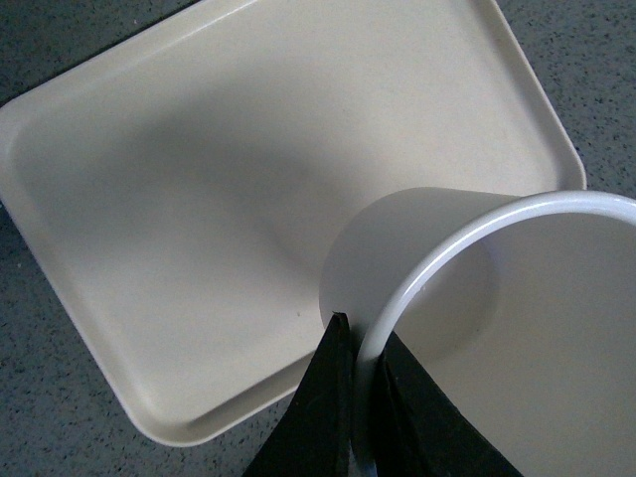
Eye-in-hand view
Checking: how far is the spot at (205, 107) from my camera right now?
around 22.2 cm
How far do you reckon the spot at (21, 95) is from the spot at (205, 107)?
around 9.7 cm
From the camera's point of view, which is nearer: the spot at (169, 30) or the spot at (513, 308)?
the spot at (513, 308)
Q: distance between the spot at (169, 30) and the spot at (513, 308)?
around 22.7 cm
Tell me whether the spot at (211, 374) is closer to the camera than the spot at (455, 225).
nope
